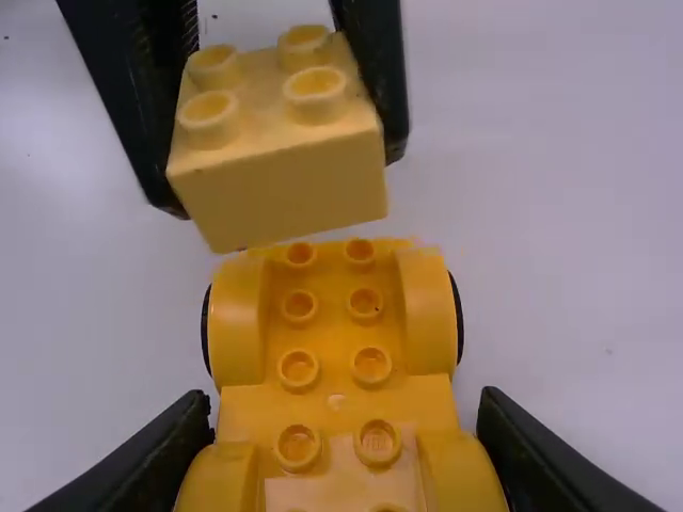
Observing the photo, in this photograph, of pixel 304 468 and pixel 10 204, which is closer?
pixel 304 468

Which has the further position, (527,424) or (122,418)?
(122,418)

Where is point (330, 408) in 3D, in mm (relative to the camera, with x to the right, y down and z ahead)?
(-3, 31, 89)

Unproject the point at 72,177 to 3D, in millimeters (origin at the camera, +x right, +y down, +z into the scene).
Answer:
(-112, -35, 172)

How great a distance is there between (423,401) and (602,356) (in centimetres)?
6.2

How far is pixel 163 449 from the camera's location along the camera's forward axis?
6.6 cm

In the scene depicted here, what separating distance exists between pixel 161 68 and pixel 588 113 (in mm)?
187

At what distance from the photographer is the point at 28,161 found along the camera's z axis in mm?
180

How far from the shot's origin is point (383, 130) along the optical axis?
68mm

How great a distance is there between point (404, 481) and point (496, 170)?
0.127 metres

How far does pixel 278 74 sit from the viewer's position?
0.075 meters

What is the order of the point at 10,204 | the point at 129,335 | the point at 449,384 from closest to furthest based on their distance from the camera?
1. the point at 449,384
2. the point at 129,335
3. the point at 10,204

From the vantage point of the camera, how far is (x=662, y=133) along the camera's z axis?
0.587 feet

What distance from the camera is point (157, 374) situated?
11.7cm

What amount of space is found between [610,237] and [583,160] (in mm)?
42

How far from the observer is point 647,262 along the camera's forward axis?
0.136m

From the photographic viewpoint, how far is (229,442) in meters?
0.084

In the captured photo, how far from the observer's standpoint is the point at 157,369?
0.388 ft

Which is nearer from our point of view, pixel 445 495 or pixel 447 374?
pixel 445 495

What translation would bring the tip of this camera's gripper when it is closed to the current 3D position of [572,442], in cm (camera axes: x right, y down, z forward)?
(5.6, 1.0, 0.8)

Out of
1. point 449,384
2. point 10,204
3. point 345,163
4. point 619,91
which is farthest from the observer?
point 619,91

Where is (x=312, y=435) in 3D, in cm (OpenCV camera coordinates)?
(-0.6, 3.5, 8.3)

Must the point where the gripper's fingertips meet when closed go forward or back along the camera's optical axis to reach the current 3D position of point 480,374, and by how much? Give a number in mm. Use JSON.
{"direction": "forward", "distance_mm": 19}

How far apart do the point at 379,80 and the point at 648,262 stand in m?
0.122

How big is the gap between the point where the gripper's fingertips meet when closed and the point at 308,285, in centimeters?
3.3

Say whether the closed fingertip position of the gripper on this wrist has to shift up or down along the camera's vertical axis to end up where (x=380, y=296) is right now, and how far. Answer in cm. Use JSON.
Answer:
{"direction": "up", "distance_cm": 2.6}

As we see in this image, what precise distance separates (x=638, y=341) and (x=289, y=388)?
0.100 metres
